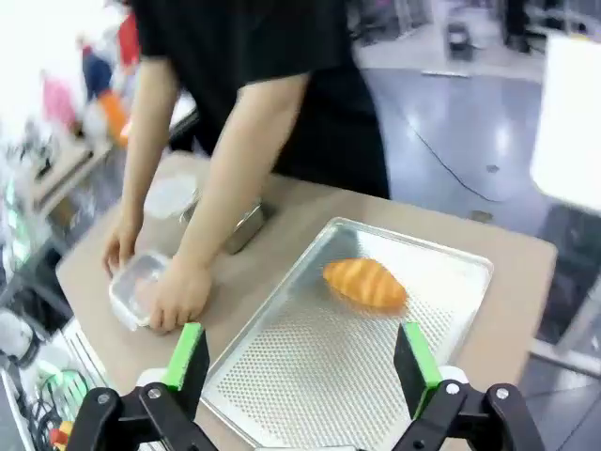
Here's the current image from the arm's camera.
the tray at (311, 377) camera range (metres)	0.448
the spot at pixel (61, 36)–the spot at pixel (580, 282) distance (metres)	4.684
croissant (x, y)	(366, 282)
